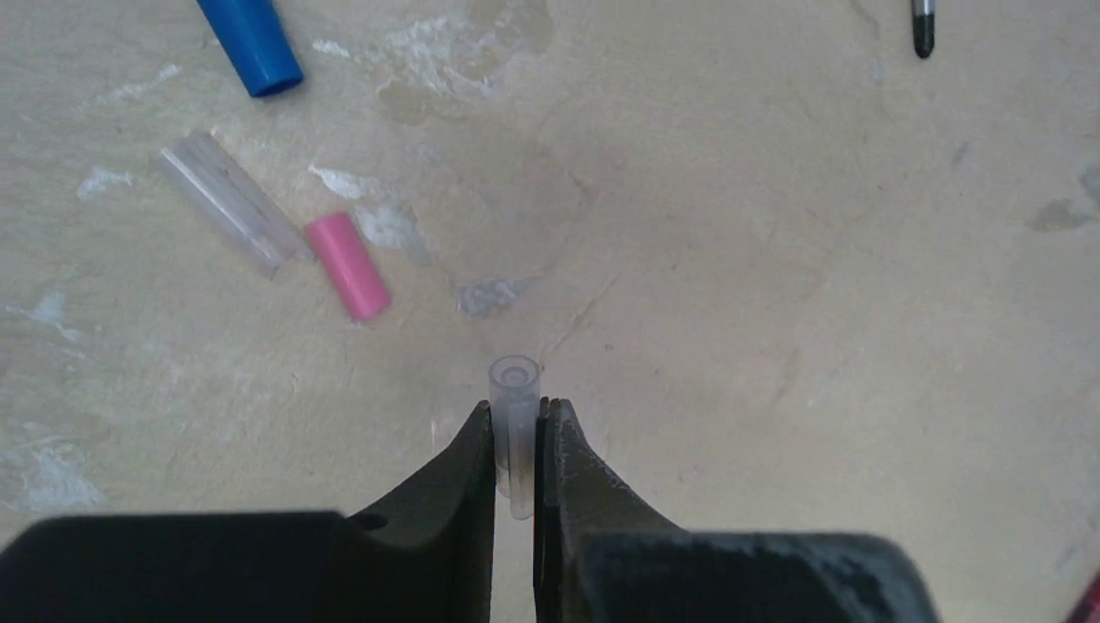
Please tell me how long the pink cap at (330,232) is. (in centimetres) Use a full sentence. Along its longest axis, the pink cap at (330,232) measures 3.1 centimetres.
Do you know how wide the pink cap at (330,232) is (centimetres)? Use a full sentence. The breadth of the pink cap at (330,232) is about 1.2 centimetres.
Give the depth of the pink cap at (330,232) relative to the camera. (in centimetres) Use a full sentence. The pink cap at (330,232) has a depth from the camera of 15.7 centimetres.
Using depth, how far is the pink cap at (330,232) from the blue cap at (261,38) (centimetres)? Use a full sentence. The distance of the pink cap at (330,232) from the blue cap at (261,38) is about 5.1 centimetres.
